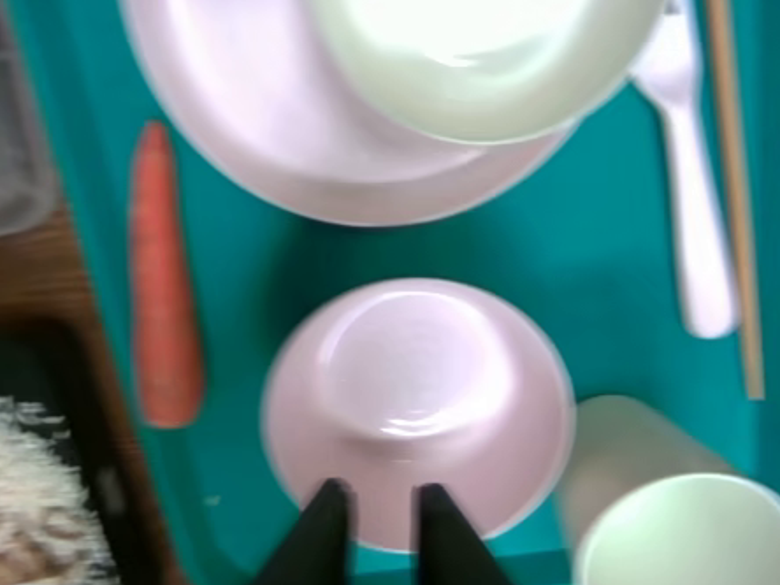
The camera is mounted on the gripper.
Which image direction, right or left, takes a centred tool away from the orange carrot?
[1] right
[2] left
[1]
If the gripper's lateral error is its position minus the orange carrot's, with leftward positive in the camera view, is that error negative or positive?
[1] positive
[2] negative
[2]
